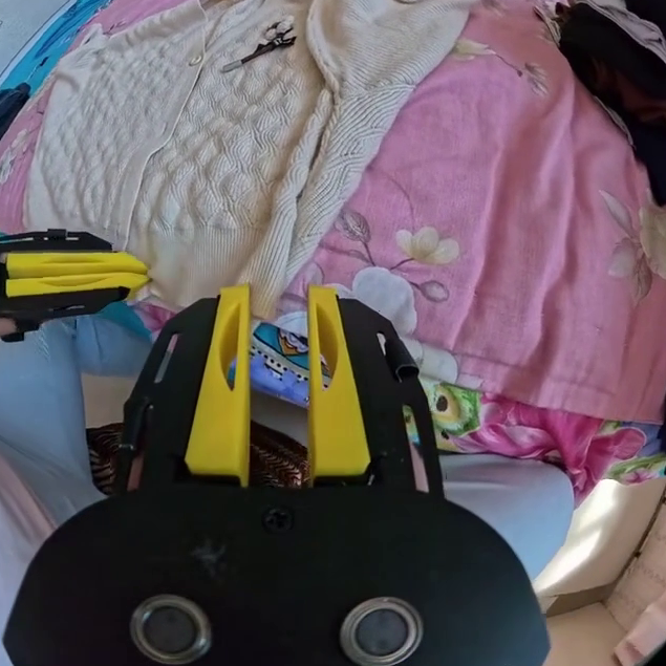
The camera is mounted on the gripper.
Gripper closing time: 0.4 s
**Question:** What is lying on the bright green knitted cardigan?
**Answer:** The knitted cardigan is cream rather than bright green, and a small dark clip-like item with pale decorations lies on it.

**Question:** Depth-wise, the pink floral blanket located at x=529, y=216 or the point at x=265, y=70: which comes first?
**Answer:** The pink floral blanket located at x=529, y=216

**Question:** The point at x=283, y=61 is how far from the camera? (in cm)
**Answer:** Approx. 20.6cm

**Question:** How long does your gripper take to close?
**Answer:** 0.4 seconds

**Question:** Let me know the depth of the point at x=391, y=91. (in cm)
**Answer:** Approx. 17.3cm

**Question:** distance between the pink floral blanket located at x=529, y=216 and the point at x=234, y=133? (in cm)
**Answer:** Approx. 24.2cm

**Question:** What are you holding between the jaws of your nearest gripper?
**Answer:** I'm not holding anything between those jaws; they are open and empty.

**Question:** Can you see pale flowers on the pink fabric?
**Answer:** Yes, the pink fabric has pale flowers on it.

